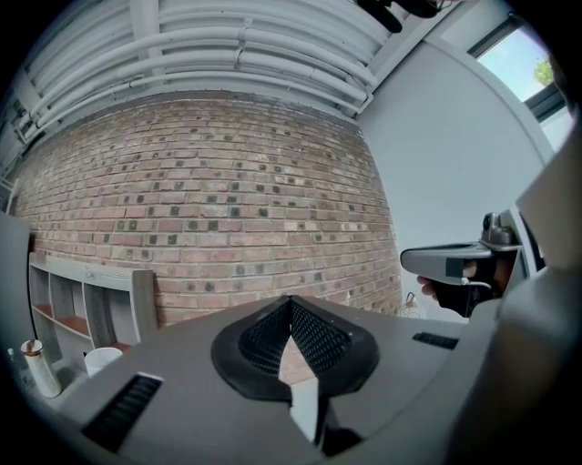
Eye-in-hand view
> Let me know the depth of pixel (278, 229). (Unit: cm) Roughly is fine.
Close to 58 cm.
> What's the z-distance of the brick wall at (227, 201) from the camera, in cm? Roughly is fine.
53 cm.
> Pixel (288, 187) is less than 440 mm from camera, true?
no
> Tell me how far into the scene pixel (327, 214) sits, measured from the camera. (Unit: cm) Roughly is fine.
Maybe 69 cm.
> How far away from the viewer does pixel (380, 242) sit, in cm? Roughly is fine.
Roughly 80 cm from the viewpoint.
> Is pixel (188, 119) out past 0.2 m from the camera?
yes
